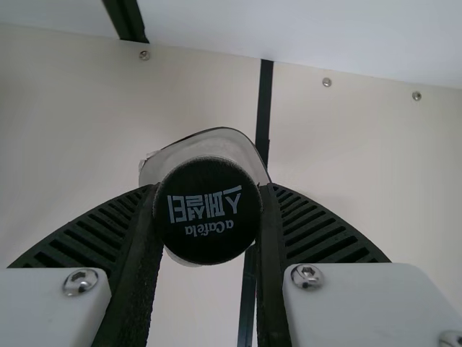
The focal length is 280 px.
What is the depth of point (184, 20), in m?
0.33
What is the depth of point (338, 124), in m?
0.40
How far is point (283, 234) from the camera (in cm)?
8.8
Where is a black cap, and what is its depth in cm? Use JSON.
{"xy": [207, 202], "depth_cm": 9.5}
